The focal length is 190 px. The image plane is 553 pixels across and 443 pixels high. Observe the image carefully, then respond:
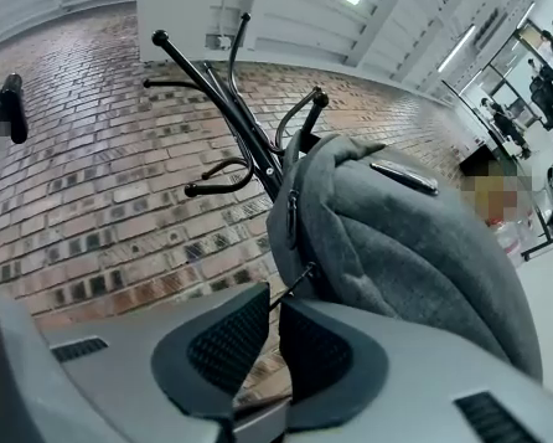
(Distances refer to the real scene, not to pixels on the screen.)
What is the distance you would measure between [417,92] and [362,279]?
3758 mm

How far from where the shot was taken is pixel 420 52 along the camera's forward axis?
5.312ft

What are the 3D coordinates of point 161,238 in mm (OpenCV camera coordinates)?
(-312, 53, 470)

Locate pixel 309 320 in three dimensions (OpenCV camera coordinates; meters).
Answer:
(0.014, 0.045, 0.080)

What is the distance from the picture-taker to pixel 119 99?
577mm

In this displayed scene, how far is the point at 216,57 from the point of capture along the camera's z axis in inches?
34.87

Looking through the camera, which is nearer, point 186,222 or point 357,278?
point 357,278

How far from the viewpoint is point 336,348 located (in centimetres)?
6.5

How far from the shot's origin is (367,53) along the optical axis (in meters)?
1.440

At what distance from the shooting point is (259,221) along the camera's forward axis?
57.5 centimetres

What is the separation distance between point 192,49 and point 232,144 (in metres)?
0.815

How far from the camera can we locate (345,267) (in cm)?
10.8

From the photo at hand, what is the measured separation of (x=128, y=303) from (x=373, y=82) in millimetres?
2491

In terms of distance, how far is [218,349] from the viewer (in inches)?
2.77

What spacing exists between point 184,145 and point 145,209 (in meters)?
0.265

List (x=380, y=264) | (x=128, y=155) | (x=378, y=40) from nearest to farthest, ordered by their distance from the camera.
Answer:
(x=380, y=264) < (x=128, y=155) < (x=378, y=40)

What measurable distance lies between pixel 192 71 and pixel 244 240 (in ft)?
1.426

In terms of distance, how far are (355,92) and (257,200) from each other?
134.2 centimetres

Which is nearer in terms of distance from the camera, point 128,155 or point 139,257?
point 139,257

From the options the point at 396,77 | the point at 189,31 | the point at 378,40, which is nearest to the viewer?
the point at 189,31

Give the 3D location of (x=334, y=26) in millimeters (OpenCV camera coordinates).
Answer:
(558, -1849, 1182)

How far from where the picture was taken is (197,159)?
1.935 feet

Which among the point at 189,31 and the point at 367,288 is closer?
the point at 367,288
